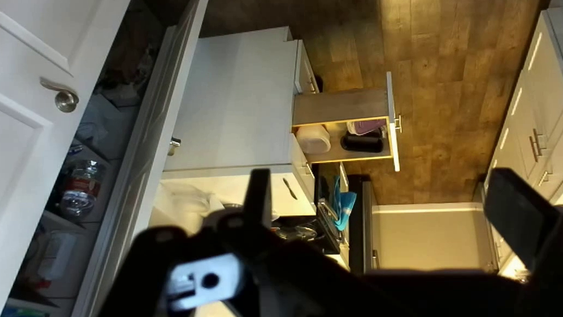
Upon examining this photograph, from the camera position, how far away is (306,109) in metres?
2.454

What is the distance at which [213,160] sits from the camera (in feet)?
7.377

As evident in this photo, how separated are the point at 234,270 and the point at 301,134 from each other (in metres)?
2.433

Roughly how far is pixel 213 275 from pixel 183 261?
0.039 feet

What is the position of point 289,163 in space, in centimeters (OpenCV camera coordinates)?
(4.6, 2.5, 215.6)

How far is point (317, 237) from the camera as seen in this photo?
3.435m

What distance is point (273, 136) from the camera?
2261 millimetres

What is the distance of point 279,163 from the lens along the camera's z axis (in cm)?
215.6

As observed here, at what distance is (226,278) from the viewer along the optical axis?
0.118 meters

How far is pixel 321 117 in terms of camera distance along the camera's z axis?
239.8cm

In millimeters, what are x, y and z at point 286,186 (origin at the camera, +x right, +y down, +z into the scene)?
(34, 166, 2368)

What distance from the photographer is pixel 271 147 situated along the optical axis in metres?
2.224

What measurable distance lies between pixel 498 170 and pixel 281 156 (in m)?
2.033

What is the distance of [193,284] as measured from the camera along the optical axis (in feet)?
0.379

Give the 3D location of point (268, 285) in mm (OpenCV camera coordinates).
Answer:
(-3, 29, 94)
